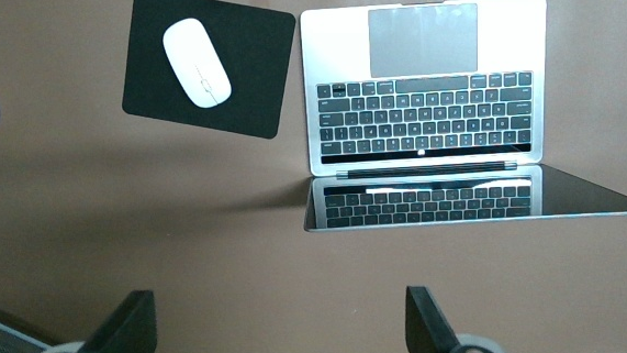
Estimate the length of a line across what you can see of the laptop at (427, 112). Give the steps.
Physical span ~ 30.1 cm
Edges: (307, 120), (543, 105)
Apparent span = sqrt((543 - 307)**2 + (120 - 105)**2) = 236 px
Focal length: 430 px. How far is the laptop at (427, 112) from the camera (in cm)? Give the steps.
Depth = focal length * physical span / apparent span = 430 * 30.1 / 236 = 54.8 cm
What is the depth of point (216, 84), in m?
0.530
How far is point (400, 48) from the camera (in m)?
0.532
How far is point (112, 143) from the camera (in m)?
0.564
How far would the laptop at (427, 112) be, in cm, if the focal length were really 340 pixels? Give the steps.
Depth = focal length * physical span / apparent span = 340 * 30.1 / 236 = 43.4 cm
